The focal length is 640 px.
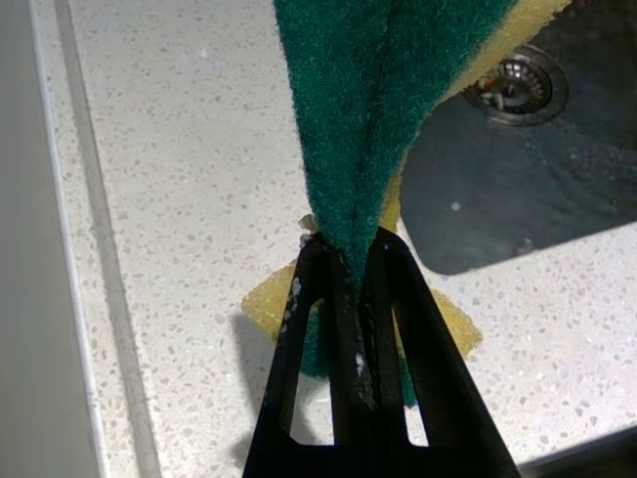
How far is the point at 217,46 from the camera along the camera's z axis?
0.419m

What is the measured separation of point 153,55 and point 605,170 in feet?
1.345

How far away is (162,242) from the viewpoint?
0.343 metres

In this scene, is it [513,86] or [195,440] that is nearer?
[195,440]

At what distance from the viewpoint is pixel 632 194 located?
22.84 inches

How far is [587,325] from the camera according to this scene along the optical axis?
0.301 m

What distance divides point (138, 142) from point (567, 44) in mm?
485

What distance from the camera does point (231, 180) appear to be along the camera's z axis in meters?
0.365

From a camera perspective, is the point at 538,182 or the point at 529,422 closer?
the point at 529,422

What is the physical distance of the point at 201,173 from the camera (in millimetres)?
368

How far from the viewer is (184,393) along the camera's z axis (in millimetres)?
299

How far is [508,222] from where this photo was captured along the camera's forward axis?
551 mm

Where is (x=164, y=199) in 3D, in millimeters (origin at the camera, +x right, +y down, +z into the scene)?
(-87, -21, 358)

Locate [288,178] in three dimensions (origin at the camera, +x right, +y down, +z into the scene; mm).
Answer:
(-17, -34, 367)

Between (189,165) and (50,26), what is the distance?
11.8cm

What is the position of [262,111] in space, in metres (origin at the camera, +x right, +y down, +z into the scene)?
(-0.035, -0.076, 0.392)

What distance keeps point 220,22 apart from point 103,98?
0.311 ft

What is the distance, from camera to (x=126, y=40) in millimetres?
422

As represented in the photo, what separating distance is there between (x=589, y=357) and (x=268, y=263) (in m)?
0.163
